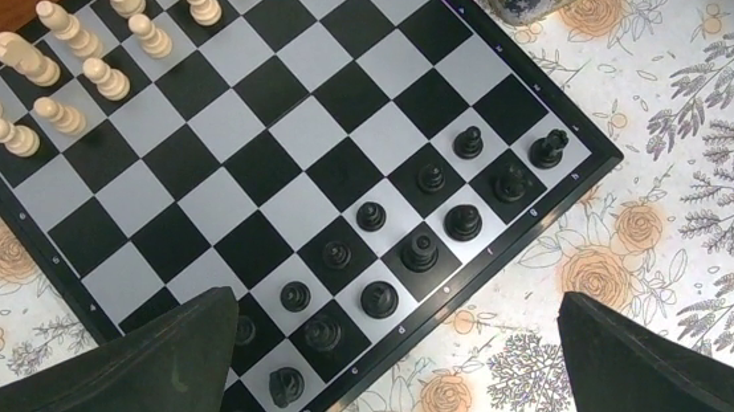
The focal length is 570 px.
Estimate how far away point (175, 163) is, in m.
0.311
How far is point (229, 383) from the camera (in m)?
0.291
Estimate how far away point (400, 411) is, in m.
0.305
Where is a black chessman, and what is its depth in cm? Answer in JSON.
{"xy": [547, 147], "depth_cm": 29.7}
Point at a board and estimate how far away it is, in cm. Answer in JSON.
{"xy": [282, 125], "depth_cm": 31.6}
